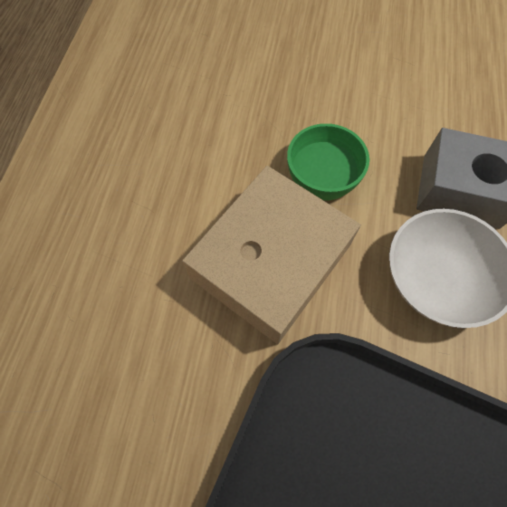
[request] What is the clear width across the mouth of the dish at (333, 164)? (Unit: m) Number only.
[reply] 0.069
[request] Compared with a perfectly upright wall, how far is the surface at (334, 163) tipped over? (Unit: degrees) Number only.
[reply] 90
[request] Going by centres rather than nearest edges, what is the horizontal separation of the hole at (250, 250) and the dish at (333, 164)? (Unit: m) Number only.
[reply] 0.124
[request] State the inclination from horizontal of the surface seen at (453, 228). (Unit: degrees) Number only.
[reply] 56
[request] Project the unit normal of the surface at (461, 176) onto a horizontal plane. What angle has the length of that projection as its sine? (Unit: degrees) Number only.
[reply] 0
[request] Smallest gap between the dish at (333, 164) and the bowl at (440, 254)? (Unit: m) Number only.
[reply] 0.055
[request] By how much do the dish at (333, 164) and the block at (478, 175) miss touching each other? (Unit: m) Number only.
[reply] 0.054
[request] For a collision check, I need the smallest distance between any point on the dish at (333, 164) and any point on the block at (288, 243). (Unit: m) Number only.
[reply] 0.014
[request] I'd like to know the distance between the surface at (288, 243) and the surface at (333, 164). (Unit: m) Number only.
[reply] 0.118
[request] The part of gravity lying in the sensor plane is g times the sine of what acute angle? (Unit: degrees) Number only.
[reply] 23
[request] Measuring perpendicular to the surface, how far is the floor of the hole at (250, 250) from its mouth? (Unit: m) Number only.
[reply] 0.006
